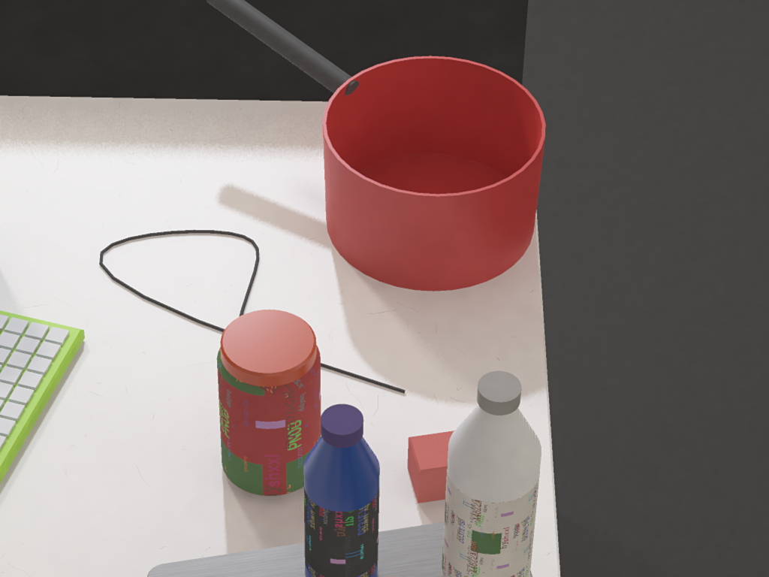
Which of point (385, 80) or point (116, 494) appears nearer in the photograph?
point (116, 494)

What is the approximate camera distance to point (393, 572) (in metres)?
1.671

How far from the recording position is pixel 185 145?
215.8cm

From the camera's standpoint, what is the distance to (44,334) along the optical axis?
1942mm

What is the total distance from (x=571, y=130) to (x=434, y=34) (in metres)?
1.086

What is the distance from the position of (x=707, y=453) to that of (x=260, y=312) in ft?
4.407

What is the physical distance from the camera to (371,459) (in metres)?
1.581

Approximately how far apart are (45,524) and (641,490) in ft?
4.268

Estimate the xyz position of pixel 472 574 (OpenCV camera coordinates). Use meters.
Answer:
(0.064, 0.206, 1.617)

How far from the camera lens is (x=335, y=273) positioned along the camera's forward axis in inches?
79.88

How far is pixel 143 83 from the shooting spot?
2.488 meters

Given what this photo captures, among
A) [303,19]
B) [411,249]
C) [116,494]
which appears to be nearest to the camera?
[116,494]

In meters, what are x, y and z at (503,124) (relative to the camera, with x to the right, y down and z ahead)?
(0.111, -0.153, 2.092)

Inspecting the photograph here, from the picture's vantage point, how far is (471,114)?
2110 mm

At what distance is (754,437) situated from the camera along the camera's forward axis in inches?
118.99

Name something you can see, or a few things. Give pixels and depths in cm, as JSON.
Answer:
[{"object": "block", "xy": [429, 465], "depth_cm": 180.4}, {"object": "jar", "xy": [268, 400], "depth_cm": 174.7}]

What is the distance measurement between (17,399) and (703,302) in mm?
1540

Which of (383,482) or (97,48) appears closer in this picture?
(383,482)
